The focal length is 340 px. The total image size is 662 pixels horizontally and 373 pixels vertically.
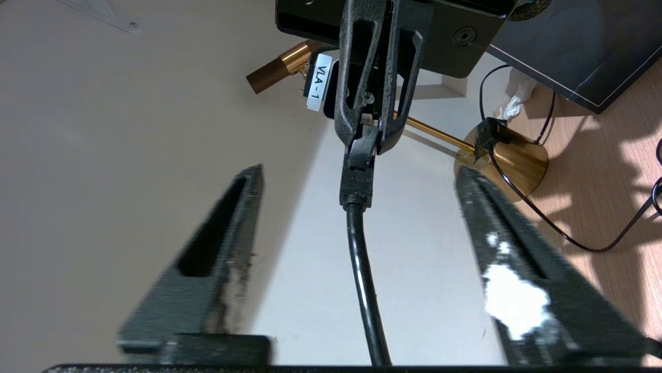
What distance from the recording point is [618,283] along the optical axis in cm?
39.5

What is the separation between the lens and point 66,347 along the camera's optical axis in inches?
13.08

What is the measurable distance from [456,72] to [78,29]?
1.841ft

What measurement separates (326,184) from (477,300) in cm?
30.7

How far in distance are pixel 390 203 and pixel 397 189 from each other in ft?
0.110

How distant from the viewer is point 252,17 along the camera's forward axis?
637 mm

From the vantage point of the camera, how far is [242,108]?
0.534 metres

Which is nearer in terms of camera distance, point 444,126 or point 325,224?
point 325,224

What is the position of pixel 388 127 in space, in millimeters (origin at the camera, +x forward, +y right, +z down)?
(127, 22, -23)

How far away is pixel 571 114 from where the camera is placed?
0.574 m

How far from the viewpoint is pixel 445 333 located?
1.611 ft

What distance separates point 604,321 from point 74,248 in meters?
0.457

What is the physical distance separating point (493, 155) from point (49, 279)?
62.2 centimetres

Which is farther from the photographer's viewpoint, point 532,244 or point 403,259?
point 403,259

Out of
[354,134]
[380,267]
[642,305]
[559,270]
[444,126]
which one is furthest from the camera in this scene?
[444,126]

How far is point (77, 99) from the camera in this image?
0.446 m

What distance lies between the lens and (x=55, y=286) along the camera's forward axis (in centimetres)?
35.0

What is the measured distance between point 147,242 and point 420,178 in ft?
1.470

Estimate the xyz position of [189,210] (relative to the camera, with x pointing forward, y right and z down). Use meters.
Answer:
(0.433, -0.182, 0.027)

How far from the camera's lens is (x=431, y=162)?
0.646m

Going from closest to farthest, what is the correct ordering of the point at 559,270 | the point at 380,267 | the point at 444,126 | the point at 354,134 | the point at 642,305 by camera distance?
the point at 559,270
the point at 354,134
the point at 642,305
the point at 380,267
the point at 444,126

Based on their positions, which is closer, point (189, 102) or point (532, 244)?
point (532, 244)

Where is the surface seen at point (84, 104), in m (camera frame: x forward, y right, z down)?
(0.446, -0.327, -0.112)
